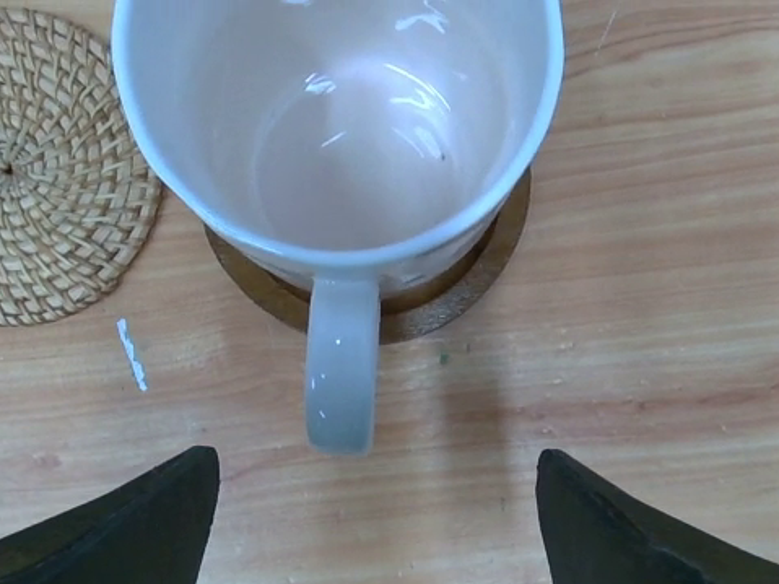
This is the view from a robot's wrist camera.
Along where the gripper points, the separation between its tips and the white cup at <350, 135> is 0.121 m.
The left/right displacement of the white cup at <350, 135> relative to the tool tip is 0.011 m left.
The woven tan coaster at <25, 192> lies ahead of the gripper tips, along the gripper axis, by 0.104 m.
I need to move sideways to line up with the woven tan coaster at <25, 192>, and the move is 0.121 m left.
